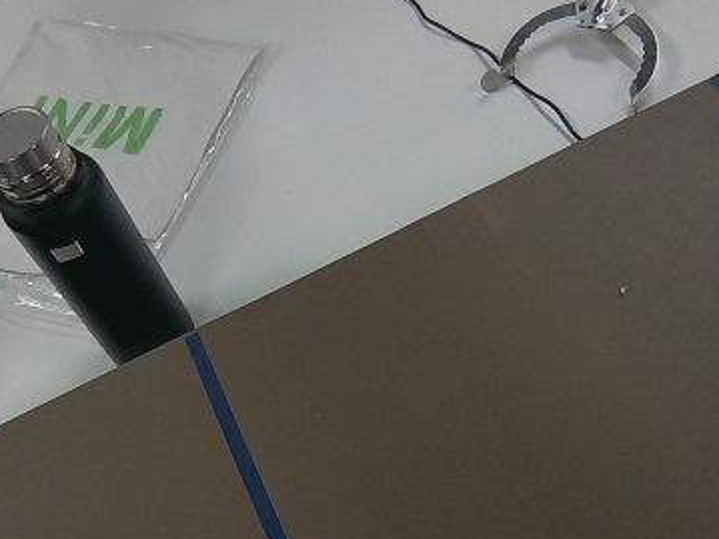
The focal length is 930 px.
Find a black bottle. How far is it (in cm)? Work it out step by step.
Location: (61, 205)
Edge pixels: (34, 259), (122, 205)
Size in the image = sqrt((122 - 34)^2 + (259 - 205)^2) = 103 px
Physical size: about 6.7 cm
Depth = focal length * physical size / size in the image = 930 * 6.7 / 103 = 60.5 cm
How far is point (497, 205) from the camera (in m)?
0.621
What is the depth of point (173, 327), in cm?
69.3
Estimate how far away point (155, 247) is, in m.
0.810
